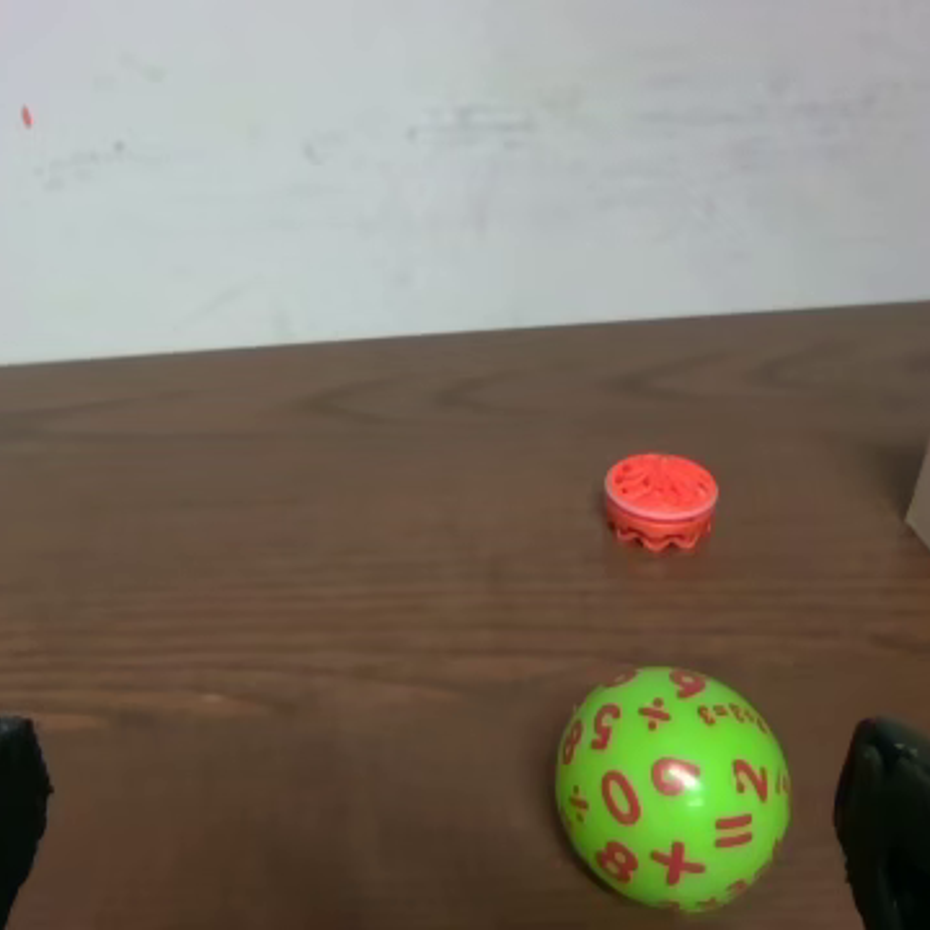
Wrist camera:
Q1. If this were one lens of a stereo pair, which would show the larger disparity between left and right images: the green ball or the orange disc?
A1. the green ball

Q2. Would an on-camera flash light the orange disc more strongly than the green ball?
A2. no

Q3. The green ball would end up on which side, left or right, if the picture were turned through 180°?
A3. left

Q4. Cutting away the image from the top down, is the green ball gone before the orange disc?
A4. no

